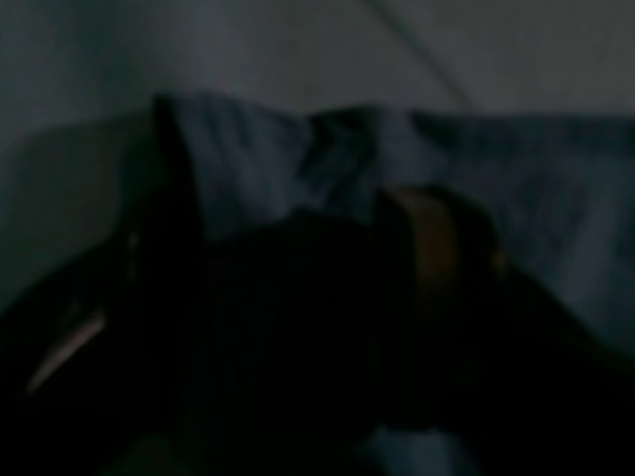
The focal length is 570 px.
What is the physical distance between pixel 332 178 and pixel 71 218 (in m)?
0.050

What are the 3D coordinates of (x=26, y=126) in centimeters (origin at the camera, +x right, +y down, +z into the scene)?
(-5.3, -2.0, 10.4)

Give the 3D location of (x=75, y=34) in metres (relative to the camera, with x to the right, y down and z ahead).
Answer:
(-0.045, -0.037, 0.106)

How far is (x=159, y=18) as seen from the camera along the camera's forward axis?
110 millimetres

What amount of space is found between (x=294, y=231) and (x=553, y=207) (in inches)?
2.34

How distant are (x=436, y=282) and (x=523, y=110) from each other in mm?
67

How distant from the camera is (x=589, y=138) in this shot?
135mm

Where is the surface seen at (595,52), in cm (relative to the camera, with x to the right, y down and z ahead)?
(6.5, -4.3, 13.8)

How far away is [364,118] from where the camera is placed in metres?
0.120

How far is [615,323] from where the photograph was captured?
0.435 feet

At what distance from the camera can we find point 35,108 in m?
0.104

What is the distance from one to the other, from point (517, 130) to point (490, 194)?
0.057 feet

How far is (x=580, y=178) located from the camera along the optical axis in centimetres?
13.1

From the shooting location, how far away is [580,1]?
0.137m

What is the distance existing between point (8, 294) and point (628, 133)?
14.0 cm

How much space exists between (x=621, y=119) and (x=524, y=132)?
1.08 inches

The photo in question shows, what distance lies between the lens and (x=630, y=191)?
0.134 meters

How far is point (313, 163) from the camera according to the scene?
4.48 inches
